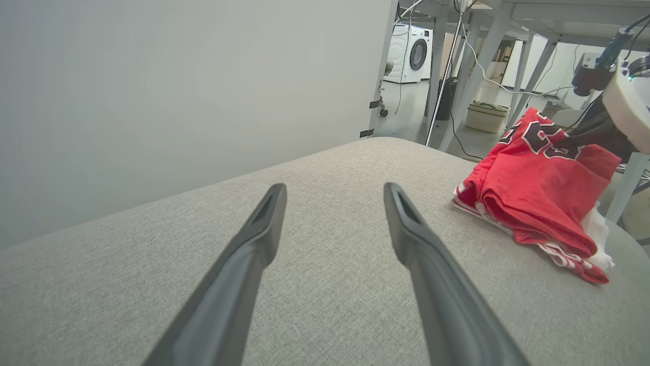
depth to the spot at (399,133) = 193.9 cm
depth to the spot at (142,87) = 41.1 cm
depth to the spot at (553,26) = 108.1 cm
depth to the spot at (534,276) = 23.5 cm
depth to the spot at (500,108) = 182.8 cm
